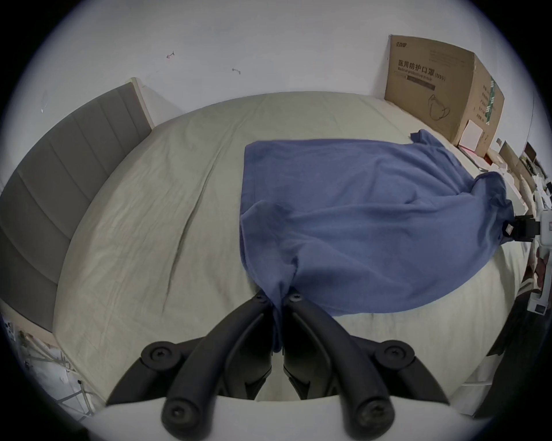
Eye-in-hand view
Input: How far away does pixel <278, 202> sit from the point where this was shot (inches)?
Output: 8.7
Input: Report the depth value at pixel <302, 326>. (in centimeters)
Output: 6.7
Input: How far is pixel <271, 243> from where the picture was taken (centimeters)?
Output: 16.2
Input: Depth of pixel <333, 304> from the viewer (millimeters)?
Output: 135
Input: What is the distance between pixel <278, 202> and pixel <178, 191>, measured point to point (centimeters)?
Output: 19.2
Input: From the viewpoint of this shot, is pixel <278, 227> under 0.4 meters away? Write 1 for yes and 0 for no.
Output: 1
